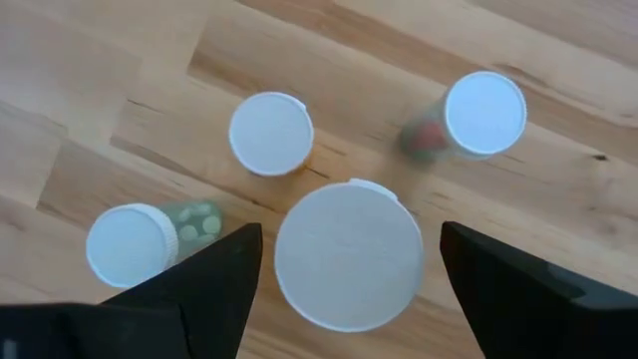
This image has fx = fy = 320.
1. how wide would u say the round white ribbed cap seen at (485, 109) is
Roughly 2.5 centimetres
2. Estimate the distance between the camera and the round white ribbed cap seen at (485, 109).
Roughly 10.0 centimetres
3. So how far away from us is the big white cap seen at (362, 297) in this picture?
Roughly 8.5 centimetres
